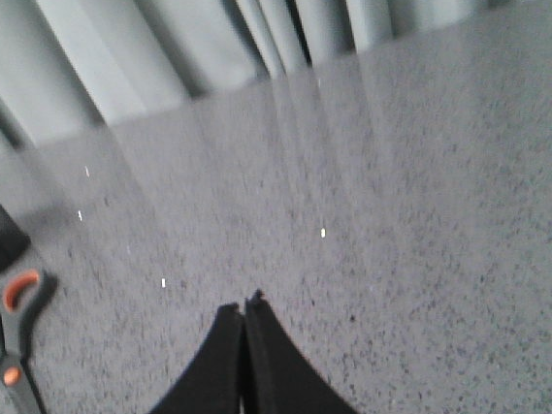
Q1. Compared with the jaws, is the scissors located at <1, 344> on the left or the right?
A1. left

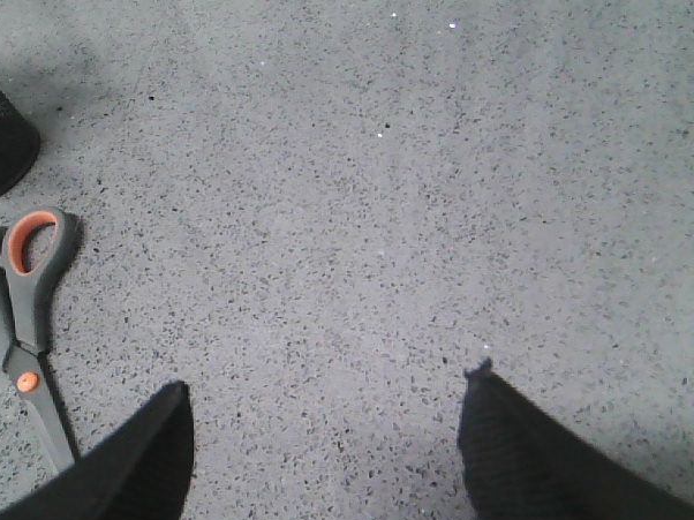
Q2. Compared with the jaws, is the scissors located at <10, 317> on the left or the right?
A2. left

